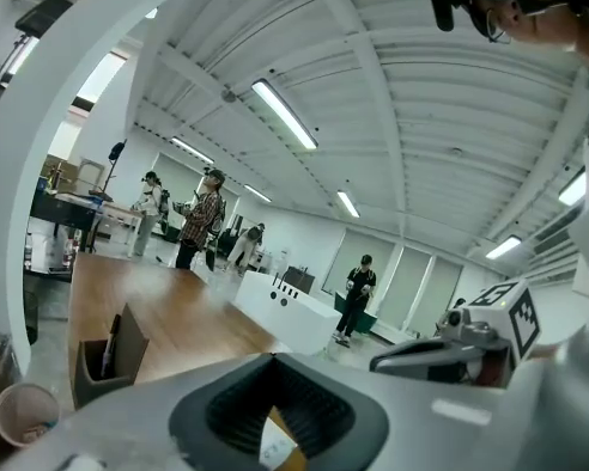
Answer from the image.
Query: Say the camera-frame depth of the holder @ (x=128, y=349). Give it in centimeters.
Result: roughly 13.1cm
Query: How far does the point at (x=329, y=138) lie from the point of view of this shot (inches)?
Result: roughly 102.7in
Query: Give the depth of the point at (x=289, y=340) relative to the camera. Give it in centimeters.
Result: roughly 201.6cm
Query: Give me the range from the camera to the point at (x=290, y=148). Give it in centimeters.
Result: roughly 326.7cm
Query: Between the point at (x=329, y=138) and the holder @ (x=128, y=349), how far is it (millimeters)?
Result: roughly 3035mm
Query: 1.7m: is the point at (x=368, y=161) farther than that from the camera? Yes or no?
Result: yes
